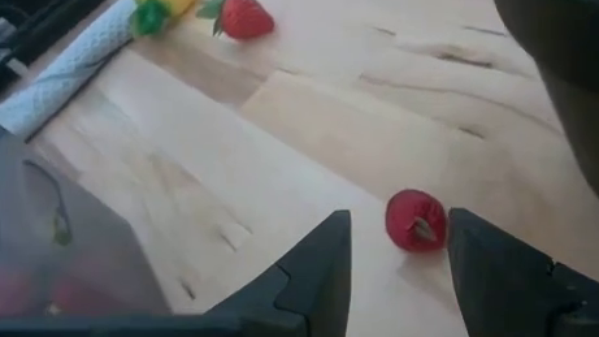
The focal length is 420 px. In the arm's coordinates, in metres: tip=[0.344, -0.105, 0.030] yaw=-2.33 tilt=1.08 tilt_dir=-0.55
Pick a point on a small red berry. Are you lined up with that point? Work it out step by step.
Small red berry: at (415, 215)
Going straight down, the gripper lands at: (442, 288)
Offset right in the image ≈ -0.004 m
Offset up in the image ≈ 0.021 m
Image right, in the arm's axes = (cos(yaw), sin(yaw)) = (cos(-2.33), sin(-2.33)) = (-0.688, -0.725)
Image up, in the arm's axes = (-sin(yaw), cos(yaw)) = (0.725, -0.688)
Move = offset right × image right + offset up × image up = -0.004 × (-0.688, -0.725) + 0.021 × (0.725, -0.688) = (0.018, -0.012) m
Goal = tip + move = (0.344, -0.105) + (0.018, -0.012) = (0.362, -0.117) m
Length of the move = √(0.018² + (-0.012)²) = 0.022 m
Lined up (within 0.02 m)? 0.022 ≥ 0.02, so no
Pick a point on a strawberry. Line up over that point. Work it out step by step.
Strawberry: at (244, 20)
Going straight down, the gripper lands at: (442, 288)
Offset right in the image ≈ -0.106 m
Offset up in the image ≈ 0.193 m
Image right, in the arm's axes = (cos(yaw), sin(yaw)) = (cos(-2.33), sin(-2.33)) = (-0.688, -0.725)
Image up, in the arm's axes = (-sin(yaw), cos(yaw)) = (0.725, -0.688)
Move = offset right × image right + offset up × image up = -0.106 × (-0.688, -0.725) + 0.193 × (0.725, -0.688) = (0.213, -0.056) m
Goal = tip + move = (0.344, -0.105) + (0.213, -0.056) = (0.557, -0.161) m
Length of the move = √(0.213² + (-0.056)²) = 0.220 m
Lined up already (within 0.02 m)? 0.220 ≥ 0.02, so no
